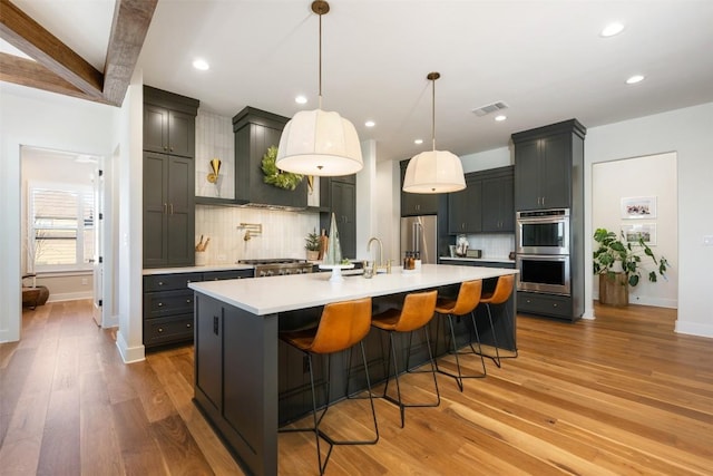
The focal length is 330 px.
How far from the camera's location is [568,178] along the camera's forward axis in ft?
15.5

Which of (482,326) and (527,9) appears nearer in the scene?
(527,9)

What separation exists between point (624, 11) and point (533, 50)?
0.65 m

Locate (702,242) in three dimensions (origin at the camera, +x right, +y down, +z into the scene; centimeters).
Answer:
(441, 6, 418)

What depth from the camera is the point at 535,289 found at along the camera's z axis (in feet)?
16.5

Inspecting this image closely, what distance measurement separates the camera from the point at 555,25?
2.59 m

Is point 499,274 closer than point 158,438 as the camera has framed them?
No

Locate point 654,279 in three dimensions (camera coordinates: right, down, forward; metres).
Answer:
(5.30, 0.73, 5.82)

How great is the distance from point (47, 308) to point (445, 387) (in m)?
6.58

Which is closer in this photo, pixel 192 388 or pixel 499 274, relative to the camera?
pixel 192 388

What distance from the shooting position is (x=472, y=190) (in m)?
6.08

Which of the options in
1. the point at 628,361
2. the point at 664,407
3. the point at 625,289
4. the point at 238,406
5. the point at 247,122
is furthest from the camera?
the point at 625,289

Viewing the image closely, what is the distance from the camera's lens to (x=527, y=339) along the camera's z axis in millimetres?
3998

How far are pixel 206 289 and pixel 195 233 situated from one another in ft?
7.82

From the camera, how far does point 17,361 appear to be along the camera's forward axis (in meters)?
3.15

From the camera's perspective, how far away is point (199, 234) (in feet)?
14.1

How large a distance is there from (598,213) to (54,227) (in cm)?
1057

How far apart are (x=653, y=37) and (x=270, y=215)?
4.60 meters

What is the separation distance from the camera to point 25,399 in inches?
95.2

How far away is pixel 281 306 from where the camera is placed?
1.59 meters

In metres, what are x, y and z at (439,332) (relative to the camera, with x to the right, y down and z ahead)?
(0.85, 0.97, 3.35)

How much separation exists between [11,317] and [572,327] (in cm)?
702

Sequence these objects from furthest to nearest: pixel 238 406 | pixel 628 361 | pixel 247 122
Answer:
1. pixel 247 122
2. pixel 628 361
3. pixel 238 406
